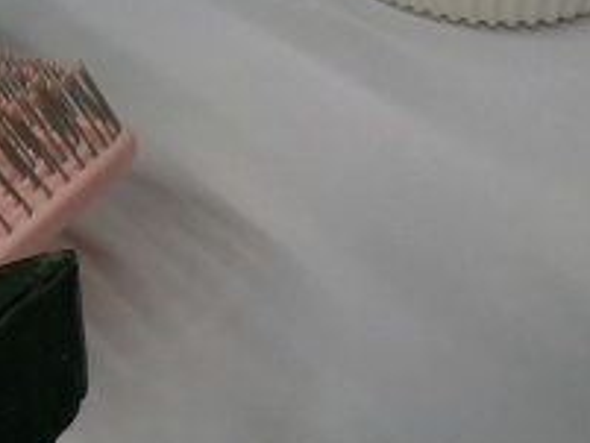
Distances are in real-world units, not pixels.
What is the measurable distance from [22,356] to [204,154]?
0.151 m

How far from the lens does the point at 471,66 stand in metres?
0.226

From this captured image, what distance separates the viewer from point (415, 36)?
0.792 feet

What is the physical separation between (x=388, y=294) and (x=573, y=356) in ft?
0.161

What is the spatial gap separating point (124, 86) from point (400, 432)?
17.0cm

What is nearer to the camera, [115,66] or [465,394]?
[465,394]

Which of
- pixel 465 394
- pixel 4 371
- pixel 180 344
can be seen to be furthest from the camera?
pixel 180 344

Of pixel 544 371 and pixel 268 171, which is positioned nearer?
pixel 544 371

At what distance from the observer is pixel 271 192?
20.3 cm

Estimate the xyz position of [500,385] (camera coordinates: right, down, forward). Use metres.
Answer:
(0.050, 0.040, 0.152)

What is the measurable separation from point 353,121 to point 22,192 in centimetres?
11.0

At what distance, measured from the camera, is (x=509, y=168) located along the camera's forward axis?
193mm

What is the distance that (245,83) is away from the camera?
23.9 cm

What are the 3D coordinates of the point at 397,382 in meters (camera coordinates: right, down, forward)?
(0.026, 0.040, 0.156)

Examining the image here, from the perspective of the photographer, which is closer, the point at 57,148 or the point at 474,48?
the point at 57,148

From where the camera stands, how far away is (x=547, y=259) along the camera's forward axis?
171 millimetres

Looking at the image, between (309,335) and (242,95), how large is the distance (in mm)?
104

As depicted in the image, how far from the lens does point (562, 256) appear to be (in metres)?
0.171

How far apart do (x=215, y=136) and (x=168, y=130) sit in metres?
0.019

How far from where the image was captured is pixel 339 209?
194 mm

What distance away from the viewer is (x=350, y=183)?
0.200 meters

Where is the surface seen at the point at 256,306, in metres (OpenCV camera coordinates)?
(-0.010, 0.024, 0.177)

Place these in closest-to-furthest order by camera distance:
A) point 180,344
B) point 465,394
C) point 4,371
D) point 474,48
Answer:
1. point 4,371
2. point 465,394
3. point 180,344
4. point 474,48
